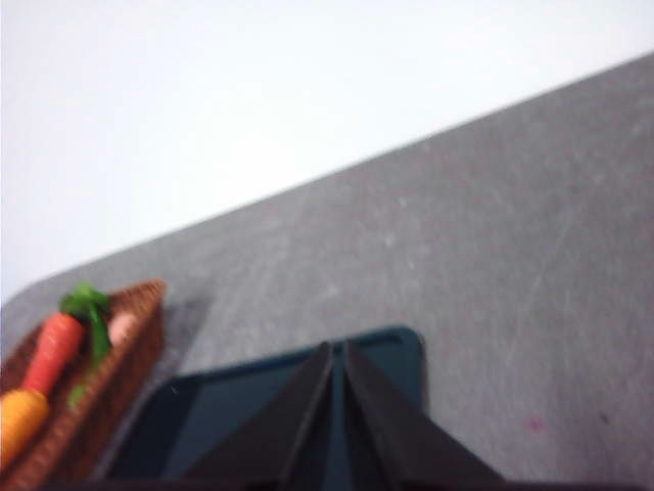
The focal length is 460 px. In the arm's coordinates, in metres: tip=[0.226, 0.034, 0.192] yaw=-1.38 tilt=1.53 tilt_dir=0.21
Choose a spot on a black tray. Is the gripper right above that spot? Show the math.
Black tray: pixel (236, 410)
Spot straight below the gripper: below the image
Error right in the image ≈ -0.158 m
Error up in the image ≈ 0.186 m
Image right, in the arm's axes = (cos(yaw), sin(yaw)) = (cos(-1.38), sin(-1.38)) = (0.190, -0.982)
Image up, in the arm's axes = (-sin(yaw), cos(yaw)) = (0.982, 0.190)
Move = error right · image right + error up · image up = -0.158 · (0.190, -0.982) + 0.186 · (0.982, 0.190) = (0.153, 0.190) m
New position = tip + move = (0.226, 0.034) + (0.153, 0.190) = (0.379, 0.224) m
Length of the move = √(0.153² + 0.190²) = 0.244 m
Lined up (within 0.02 m)? 0.244 ≥ 0.02, so no
